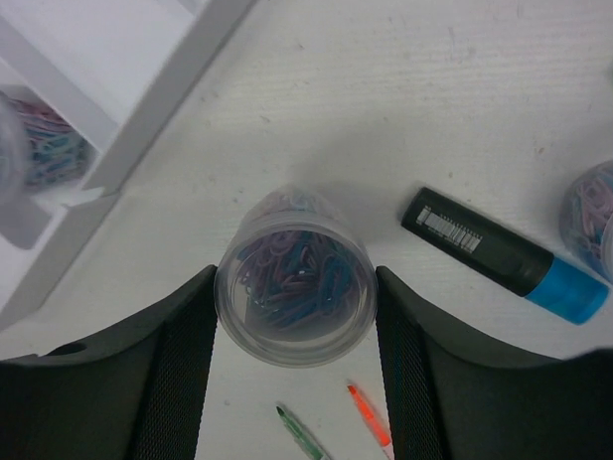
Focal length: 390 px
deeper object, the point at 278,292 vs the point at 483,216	the point at 483,216
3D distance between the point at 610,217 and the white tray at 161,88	0.205 meters
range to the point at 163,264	0.248 meters
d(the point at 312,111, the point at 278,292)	0.105 meters
